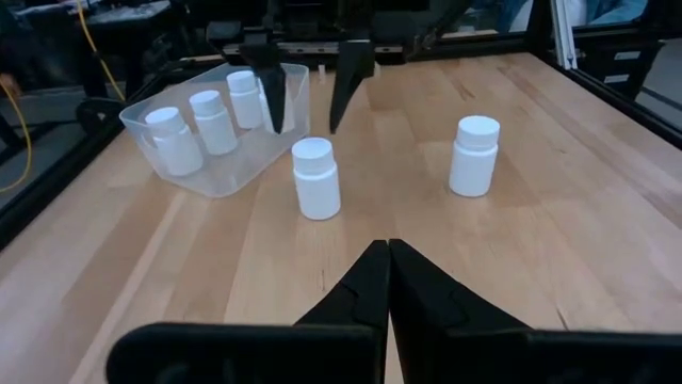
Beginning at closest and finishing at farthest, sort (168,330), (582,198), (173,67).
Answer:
(168,330), (582,198), (173,67)

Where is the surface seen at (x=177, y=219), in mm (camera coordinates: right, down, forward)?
(-170, 24, 349)

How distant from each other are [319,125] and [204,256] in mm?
255

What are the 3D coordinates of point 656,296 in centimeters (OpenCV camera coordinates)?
(22.2, 7.1, 24.2)

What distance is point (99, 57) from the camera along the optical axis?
6.312 ft

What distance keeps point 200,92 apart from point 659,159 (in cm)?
52.2

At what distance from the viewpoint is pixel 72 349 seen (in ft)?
0.80

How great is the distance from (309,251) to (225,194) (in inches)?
5.09

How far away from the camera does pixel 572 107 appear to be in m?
0.48

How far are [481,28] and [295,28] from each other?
63.5 centimetres

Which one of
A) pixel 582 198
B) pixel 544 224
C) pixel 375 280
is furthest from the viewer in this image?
pixel 582 198

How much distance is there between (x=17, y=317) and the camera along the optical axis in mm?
269

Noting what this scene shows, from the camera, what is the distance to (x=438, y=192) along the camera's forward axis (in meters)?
0.35

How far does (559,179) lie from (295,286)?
0.29m

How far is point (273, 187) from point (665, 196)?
384mm

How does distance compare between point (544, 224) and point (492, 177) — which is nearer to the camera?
point (544, 224)

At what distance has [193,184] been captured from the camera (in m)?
0.37

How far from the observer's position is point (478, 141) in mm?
306

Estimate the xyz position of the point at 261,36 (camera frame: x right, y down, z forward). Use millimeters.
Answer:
(-74, -143, 309)

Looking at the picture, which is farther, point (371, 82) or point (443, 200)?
point (371, 82)

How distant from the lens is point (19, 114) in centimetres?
265.0

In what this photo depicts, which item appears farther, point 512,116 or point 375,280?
point 512,116

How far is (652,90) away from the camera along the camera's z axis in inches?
95.78
